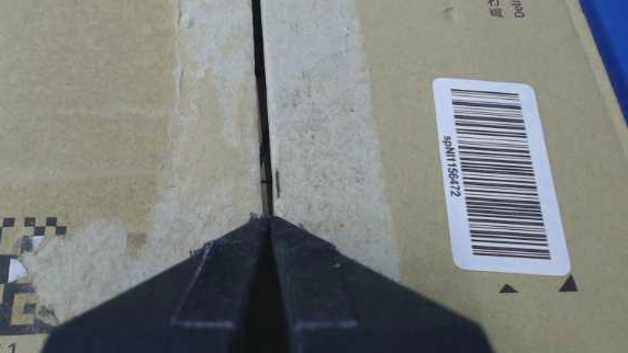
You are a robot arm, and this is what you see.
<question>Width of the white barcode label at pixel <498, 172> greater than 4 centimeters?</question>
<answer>No.</answer>
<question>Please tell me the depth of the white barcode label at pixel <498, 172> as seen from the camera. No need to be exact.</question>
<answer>7 inches.</answer>
